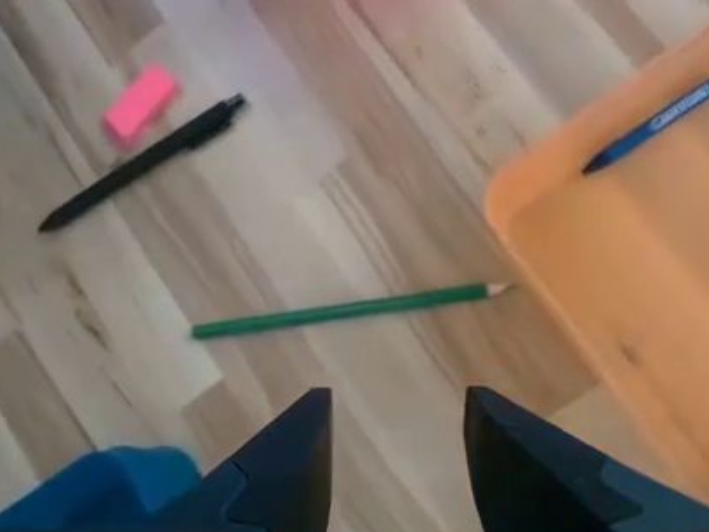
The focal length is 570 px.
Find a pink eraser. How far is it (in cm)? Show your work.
Pixel: (141, 101)
Endpoints: (112, 136), (169, 73)
Apparent span = √((169 - 112)² + (136 - 73)²) = 85 px
Actual span ≈ 5.0 cm
Depth = focal length × actual span / apparent span = 570 × 5.0 / 85 = 33.5 cm
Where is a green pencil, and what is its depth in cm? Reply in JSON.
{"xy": [350, 313], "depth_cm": 30.1}
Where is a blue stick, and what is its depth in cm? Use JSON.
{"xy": [668, 115], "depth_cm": 26.9}
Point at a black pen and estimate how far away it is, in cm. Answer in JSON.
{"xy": [141, 160], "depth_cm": 32.3}
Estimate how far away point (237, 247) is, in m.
0.315
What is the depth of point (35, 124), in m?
0.341
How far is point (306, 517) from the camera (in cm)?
7.7
